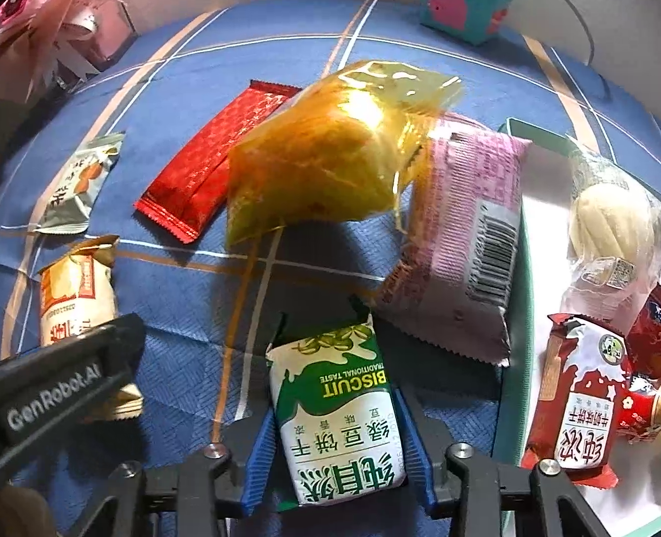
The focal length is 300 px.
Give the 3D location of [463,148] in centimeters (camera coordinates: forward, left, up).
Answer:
(10.0, -4.9, 4.6)

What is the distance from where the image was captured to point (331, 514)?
9.6 centimetres

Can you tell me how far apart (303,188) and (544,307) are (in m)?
0.124

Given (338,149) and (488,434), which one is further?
(488,434)

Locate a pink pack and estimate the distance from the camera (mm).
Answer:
(468,241), 98 mm

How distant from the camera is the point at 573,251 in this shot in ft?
0.414

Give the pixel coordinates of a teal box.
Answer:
(463,4)

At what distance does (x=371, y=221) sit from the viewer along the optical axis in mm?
145

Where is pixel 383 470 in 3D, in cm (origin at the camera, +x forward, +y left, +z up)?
(8.5, -1.8, -6.7)

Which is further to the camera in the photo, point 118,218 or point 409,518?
point 118,218

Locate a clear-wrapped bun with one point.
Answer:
[611, 223]

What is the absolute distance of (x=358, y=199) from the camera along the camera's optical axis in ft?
0.279

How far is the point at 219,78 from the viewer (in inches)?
8.06

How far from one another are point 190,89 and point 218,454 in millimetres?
260

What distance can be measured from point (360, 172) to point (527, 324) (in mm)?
81

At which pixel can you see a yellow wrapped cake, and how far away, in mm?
[329,153], 81 mm

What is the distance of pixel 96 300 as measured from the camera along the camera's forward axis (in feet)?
0.345

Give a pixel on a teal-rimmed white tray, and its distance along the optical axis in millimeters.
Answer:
(512, 311), 108 millimeters

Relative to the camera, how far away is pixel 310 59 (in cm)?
20.2

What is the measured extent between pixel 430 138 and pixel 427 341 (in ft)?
0.258

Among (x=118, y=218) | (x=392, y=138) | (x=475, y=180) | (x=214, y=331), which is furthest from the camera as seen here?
(x=118, y=218)

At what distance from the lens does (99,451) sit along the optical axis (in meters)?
0.106
